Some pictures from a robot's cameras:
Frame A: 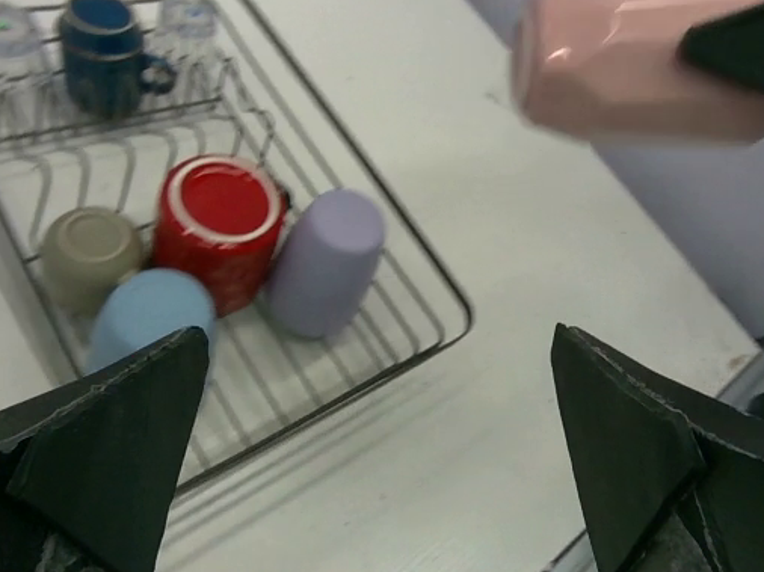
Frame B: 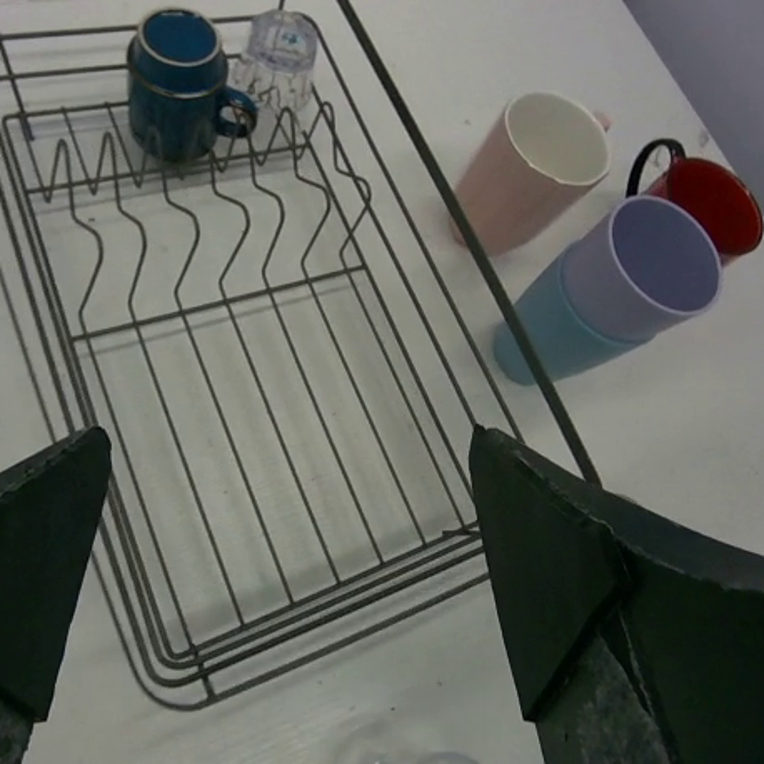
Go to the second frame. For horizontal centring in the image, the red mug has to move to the left.
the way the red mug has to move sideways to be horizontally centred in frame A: right.
